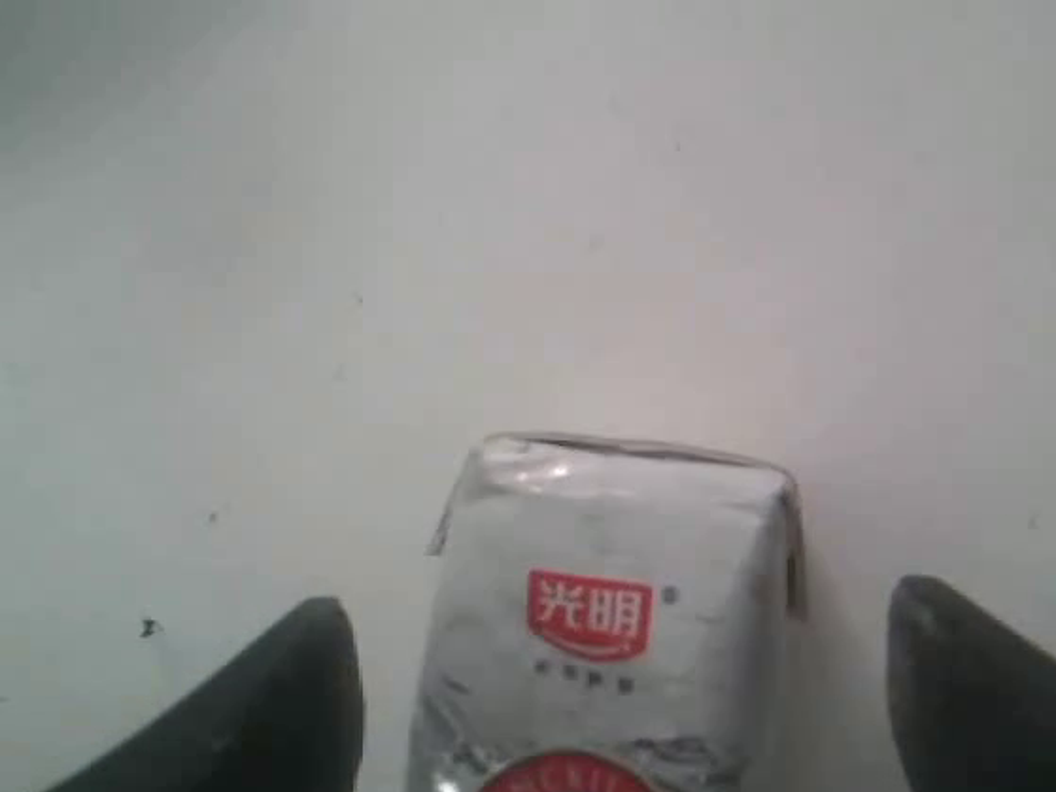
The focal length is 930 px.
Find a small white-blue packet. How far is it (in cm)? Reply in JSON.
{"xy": [614, 662], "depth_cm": 11.8}
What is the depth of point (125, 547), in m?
0.18
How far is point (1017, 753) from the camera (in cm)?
8.6
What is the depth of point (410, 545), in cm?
17.1
